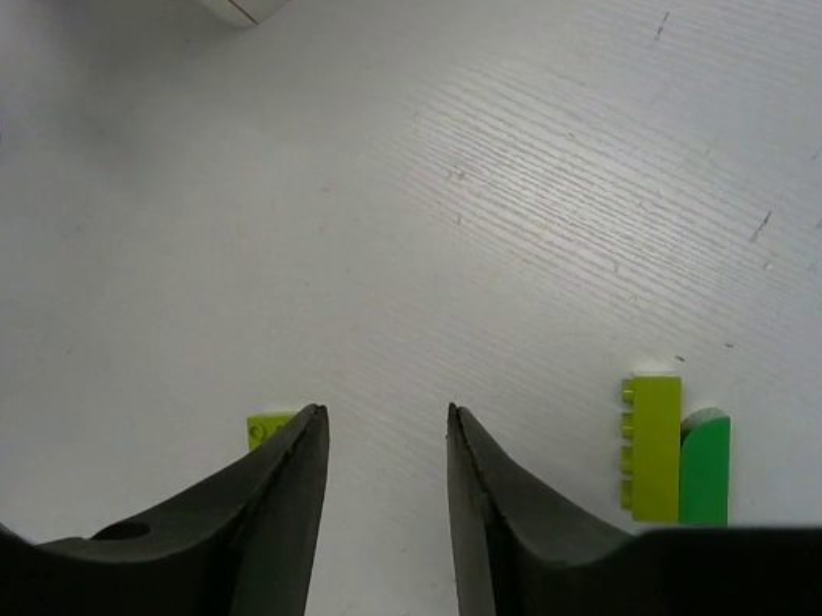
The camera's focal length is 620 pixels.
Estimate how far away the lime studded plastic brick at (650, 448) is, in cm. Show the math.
Real size: about 6.2 cm
Endpoints: (650, 520), (652, 377)
Size in pixels = sqrt((652 - 650)^2 + (520 - 377)^2) = 143 px
Distance from the camera = focal length * real size / size in pixels = 620 * 6.2 / 143 = 26.9 cm
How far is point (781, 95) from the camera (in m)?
0.272
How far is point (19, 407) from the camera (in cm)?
41.1
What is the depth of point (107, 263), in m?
0.385
